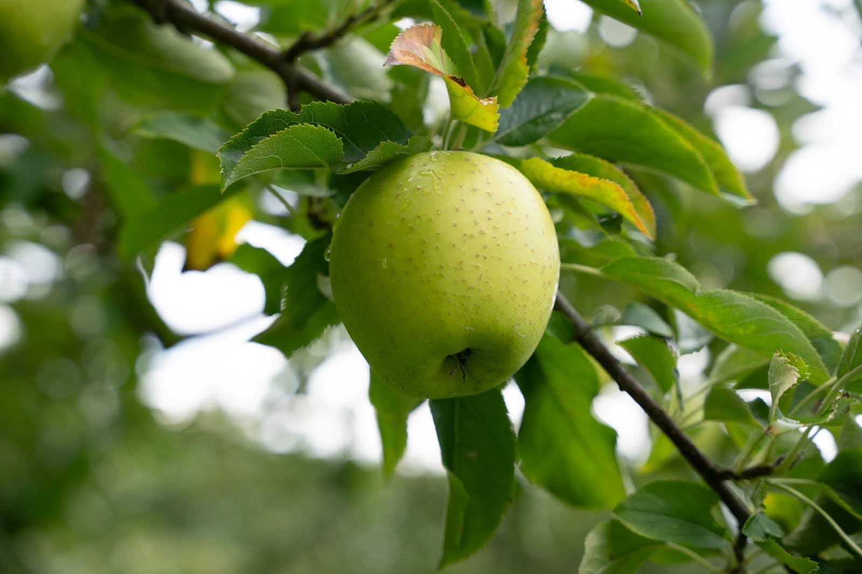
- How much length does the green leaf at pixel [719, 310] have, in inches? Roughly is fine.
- ~3 in
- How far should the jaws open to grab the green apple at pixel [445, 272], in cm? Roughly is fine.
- ~7 cm
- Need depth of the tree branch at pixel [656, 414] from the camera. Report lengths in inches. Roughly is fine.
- ~15 in
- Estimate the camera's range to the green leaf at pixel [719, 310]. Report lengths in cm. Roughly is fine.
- ~37 cm
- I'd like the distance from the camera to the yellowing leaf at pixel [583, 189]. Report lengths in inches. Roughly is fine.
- ~14 in
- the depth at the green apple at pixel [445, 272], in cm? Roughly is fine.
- ~33 cm
